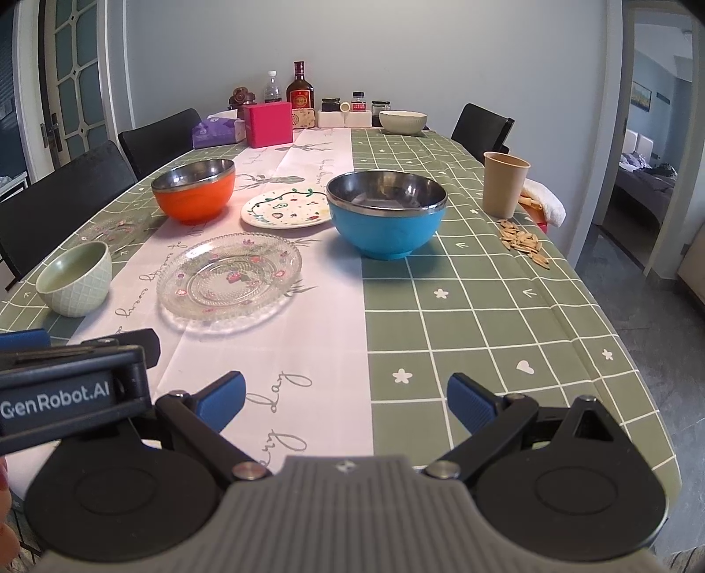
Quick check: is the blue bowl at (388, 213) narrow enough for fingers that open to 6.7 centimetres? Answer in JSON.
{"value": false}
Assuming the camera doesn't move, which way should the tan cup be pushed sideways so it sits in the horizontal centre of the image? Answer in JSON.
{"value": "left"}
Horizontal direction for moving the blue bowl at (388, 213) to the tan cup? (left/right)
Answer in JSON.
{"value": "right"}
